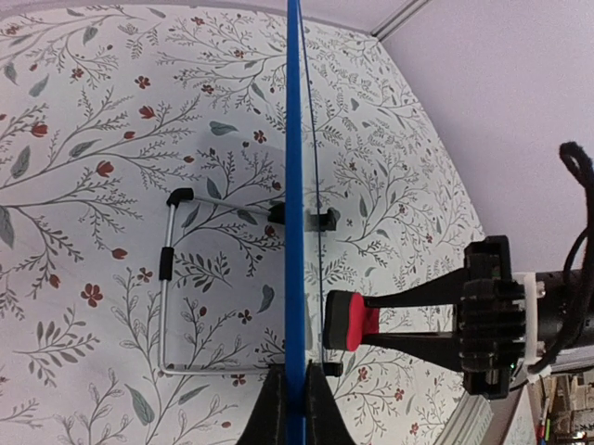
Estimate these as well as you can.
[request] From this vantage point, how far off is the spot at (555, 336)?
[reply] 5 inches.
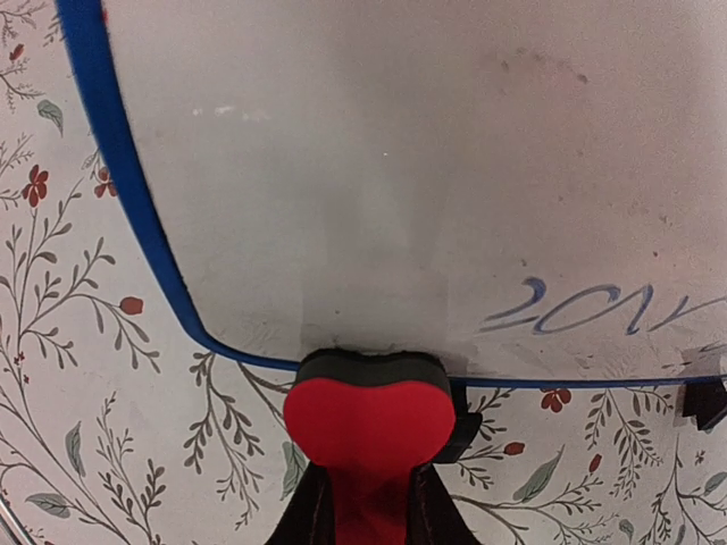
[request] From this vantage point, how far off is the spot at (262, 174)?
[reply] 2 inches.
